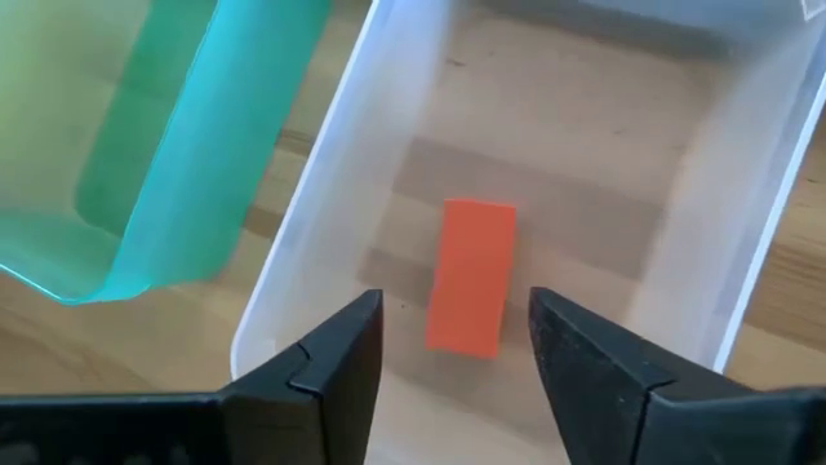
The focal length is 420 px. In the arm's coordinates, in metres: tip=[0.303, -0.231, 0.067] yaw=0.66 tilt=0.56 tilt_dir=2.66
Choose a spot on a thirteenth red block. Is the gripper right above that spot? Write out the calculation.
Thirteenth red block: at (471, 274)
Where the gripper would land: (484, 302)
Error right in the picture: about -0.004 m
Error up in the picture: about 0.011 m
Picture right, in the arm's axes = (cos(yaw), sin(yaw)) = (cos(0.66), sin(0.66)) = (0.790, 0.613)
Picture up, in the arm's axes = (-sin(yaw), cos(yaw)) = (-0.613, 0.790)
Move = error right * picture right + error up * picture up = -0.004 * (0.790, 0.613) + 0.011 * (-0.613, 0.790) = (-0.010, 0.006) m
Target = tip + move = (0.303, -0.231) + (-0.010, 0.006) = (0.293, -0.225) m
Length of the move = sqrt((-0.010)^2 + 0.006^2) = 0.012 m
Lined up (within 0.02 m)? 0.012 < 0.02, so yes
